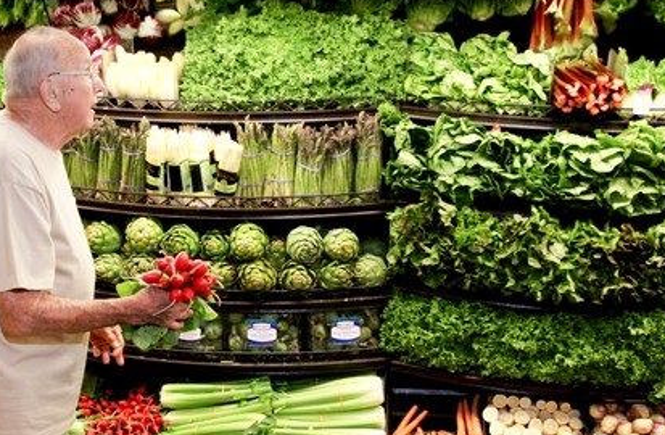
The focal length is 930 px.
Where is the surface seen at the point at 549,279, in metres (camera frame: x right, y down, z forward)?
(0.87, 0.25, 3.79)

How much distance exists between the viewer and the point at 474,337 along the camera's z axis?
4012 millimetres

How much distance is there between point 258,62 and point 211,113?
31 cm

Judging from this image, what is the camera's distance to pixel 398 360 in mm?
4191

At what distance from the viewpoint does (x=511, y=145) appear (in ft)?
12.7

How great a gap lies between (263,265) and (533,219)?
117 centimetres

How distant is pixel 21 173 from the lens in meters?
2.63

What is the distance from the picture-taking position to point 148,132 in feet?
13.7

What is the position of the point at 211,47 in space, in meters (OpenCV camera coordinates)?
(-0.56, -0.78, 4.30)

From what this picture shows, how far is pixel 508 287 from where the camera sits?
152 inches

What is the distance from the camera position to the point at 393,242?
4043mm

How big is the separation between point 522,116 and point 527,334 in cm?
91

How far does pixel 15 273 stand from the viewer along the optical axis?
2.57 meters

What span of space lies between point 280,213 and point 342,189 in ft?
1.02

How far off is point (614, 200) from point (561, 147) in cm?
30

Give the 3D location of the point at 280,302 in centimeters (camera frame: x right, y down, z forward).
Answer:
(-23, 37, 412)

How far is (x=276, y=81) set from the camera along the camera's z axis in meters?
4.17

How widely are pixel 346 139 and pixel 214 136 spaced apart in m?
0.60
